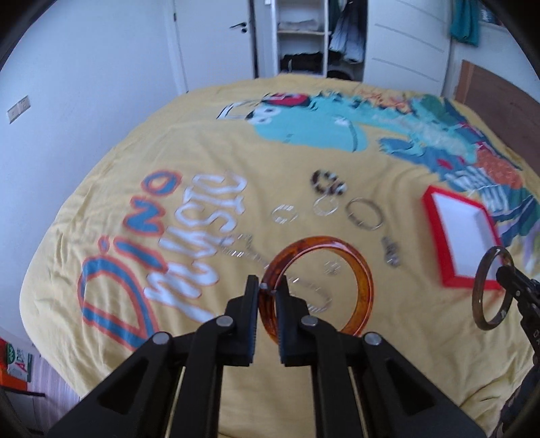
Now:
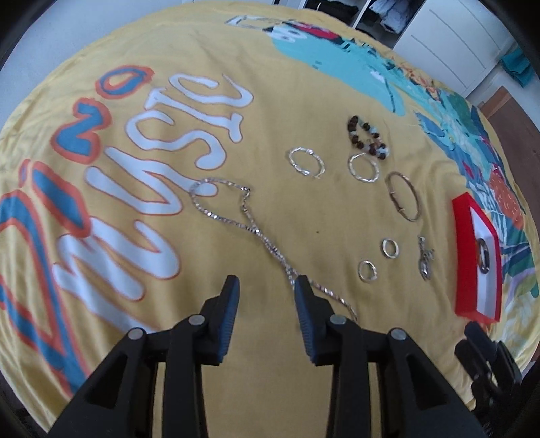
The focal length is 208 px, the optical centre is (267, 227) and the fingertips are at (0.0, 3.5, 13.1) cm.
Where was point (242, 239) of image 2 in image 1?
[250, 263]
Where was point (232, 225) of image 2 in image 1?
[244, 256]
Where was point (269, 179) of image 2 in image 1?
[261, 229]
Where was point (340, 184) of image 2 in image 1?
[307, 221]
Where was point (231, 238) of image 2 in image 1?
[244, 262]
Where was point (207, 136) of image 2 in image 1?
[224, 213]
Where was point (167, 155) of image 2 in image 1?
[204, 228]
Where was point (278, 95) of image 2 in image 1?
[262, 175]
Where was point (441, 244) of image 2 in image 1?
[409, 237]
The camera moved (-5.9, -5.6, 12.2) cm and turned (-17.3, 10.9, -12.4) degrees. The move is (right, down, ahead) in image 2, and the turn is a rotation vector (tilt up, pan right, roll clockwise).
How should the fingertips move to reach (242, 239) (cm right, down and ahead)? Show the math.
Match in image 1: (250, 263)
Lens distortion: small
Corrected for the turn = (250, 263) rotated by (17.3, -10.9, 12.4) degrees = (208, 191)
Shift in y = 191 - 239 = -48 px
Pixels from centre = 191 - 227 = -36 px
Depth = (focal length * move down - pixels from centre * move ahead) / shift = (208 * (-5.6) - (-36) * 12.2) / (-48) = (-1164.8 - (-439.2)) / (-48) = -725.6 / (-48) = 15.1 cm
Right of the camera = (x - centre x) * depth / focal length = (242 - 267) * 15.1 / 208 = -1.8 cm
Down from the camera = (y - centre y) * depth / focal length = (239 - 227) * 15.1 / 208 = 0.9 cm
From the fingertips = (right, down, depth) - fingertips = (-1.8, 0.9, 15.1) - (0.0, 3.5, 13.1) = (-1.8, -2.6, 2.0) cm
If I closed now, would that point be between the fingertips? no
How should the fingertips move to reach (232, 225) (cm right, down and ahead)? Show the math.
Match in image 1: (244, 256)
Lens distortion: small
Corrected for the turn = (244, 256) rotated by (17.3, -10.9, 12.4) degrees = (203, 182)
Shift in y = 182 - 225 = -43 px
Pixels from centre = 182 - 227 = -45 px
Depth = (focal length * move down - pixels from centre * move ahead) / shift = (208 * (-5.6) - (-45) * 12.2) / (-43) = (-1164.8 - (-549)) / (-43) = -615.8 / (-43) = 14.3 cm
Right of the camera = (x - centre x) * depth / focal length = (232 - 267) * 14.3 / 208 = -2.4 cm
Down from the camera = (y - centre y) * depth / focal length = (225 - 227) * 14.3 / 208 = -0.1 cm
From the fingertips = (right, down, depth) - fingertips = (-2.4, -0.1, 14.3) - (0.0, 3.5, 13.1) = (-2.4, -3.6, 1.2) cm
If I closed now, would that point be between the fingertips? no
